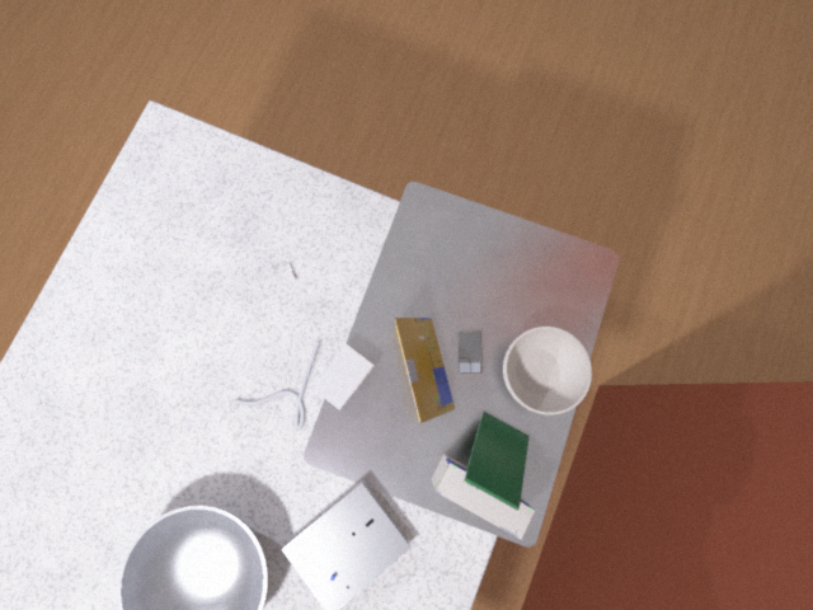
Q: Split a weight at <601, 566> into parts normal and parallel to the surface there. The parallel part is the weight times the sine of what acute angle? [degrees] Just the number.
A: 90
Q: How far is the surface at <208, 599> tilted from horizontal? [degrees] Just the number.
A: 6
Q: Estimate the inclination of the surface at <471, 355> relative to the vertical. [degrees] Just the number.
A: 90
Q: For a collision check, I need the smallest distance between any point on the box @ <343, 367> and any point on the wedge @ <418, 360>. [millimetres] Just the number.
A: 36
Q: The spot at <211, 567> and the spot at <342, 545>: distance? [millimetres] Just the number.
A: 155
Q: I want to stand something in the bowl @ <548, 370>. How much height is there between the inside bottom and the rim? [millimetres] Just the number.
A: 41
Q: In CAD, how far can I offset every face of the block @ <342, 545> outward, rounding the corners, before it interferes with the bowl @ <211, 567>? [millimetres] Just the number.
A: 20
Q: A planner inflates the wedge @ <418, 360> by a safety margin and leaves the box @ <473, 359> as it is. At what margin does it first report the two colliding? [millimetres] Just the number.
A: 15
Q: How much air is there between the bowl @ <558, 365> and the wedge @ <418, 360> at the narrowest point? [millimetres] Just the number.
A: 68
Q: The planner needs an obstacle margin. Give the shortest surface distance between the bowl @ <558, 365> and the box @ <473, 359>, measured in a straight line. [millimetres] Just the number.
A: 28
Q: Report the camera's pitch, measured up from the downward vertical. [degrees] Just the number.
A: 10
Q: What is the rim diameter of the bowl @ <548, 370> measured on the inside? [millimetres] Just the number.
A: 96
